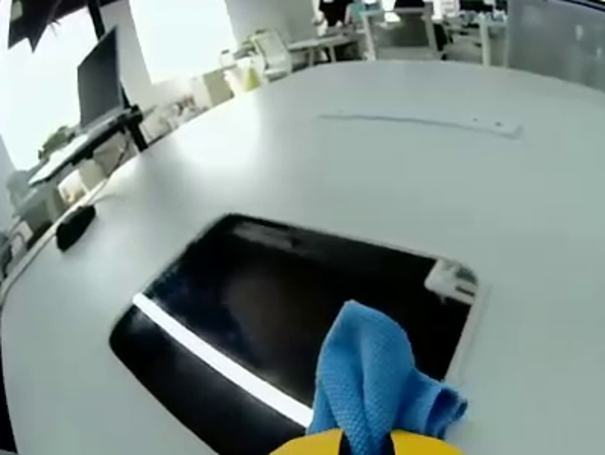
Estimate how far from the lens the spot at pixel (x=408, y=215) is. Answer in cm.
~23.5 cm
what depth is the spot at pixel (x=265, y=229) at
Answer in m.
~0.258 m
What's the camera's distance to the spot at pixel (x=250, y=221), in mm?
~275 mm
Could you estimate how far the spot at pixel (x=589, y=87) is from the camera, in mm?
~584 mm
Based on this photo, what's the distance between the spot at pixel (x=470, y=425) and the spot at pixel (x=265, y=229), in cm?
~20.1 cm
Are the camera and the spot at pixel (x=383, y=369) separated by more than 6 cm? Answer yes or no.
Yes
